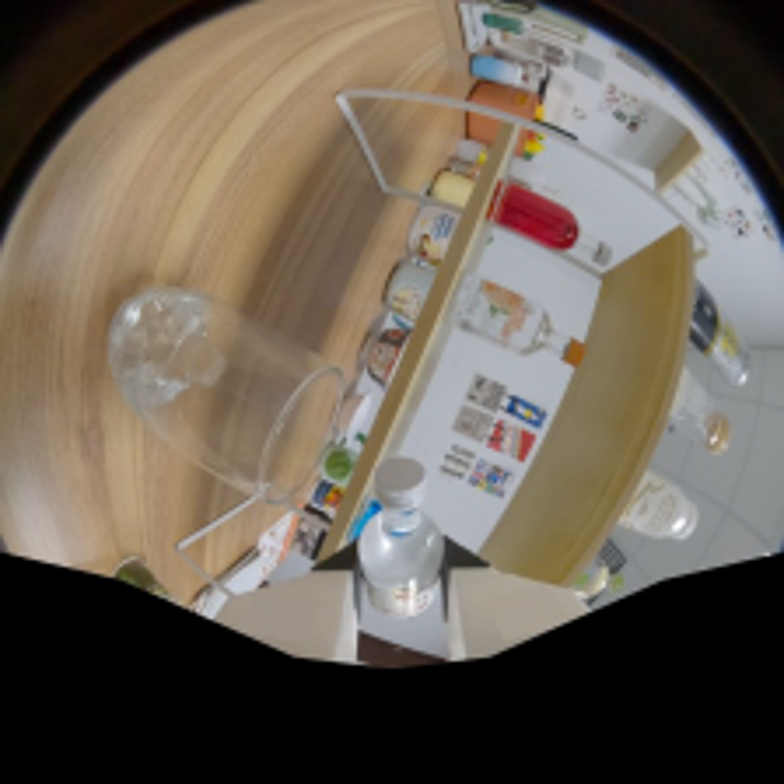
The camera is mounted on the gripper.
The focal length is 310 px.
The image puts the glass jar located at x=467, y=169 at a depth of 517 millimeters.
